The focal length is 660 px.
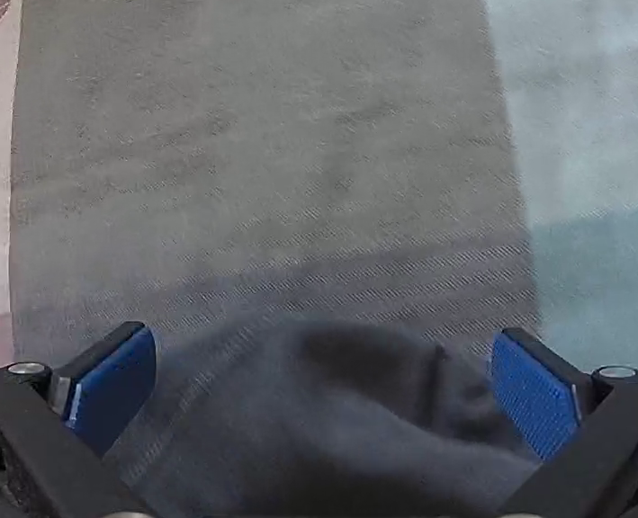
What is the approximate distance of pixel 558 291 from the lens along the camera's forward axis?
233 millimetres

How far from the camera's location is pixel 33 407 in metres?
0.084

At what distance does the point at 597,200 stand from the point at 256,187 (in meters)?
0.133

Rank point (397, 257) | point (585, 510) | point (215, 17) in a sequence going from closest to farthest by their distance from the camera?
1. point (585, 510)
2. point (397, 257)
3. point (215, 17)

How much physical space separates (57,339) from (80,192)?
0.068 meters

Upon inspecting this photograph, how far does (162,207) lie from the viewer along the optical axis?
11.00 inches

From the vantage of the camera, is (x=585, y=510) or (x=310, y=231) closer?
(x=585, y=510)

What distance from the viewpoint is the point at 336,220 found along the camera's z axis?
0.258 m

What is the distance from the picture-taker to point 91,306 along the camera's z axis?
0.283 meters

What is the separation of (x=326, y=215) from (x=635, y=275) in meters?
0.120

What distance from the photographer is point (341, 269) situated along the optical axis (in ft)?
0.837

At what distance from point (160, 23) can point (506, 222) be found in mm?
178

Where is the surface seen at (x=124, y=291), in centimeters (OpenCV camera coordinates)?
(-8.3, 1.5, 27.9)

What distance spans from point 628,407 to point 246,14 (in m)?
0.245

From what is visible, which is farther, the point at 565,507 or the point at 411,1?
the point at 411,1

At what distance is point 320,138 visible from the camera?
0.263m

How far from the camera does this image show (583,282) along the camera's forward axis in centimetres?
23.1

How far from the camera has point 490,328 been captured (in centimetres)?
23.7

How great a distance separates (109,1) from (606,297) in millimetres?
261

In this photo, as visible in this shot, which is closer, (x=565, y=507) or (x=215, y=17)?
(x=565, y=507)

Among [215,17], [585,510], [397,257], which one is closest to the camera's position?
[585,510]

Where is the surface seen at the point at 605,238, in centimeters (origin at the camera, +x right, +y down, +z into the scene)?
(10.4, -0.5, 23.0)

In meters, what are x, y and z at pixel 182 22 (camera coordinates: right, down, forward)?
(-0.063, -0.106, 0.287)
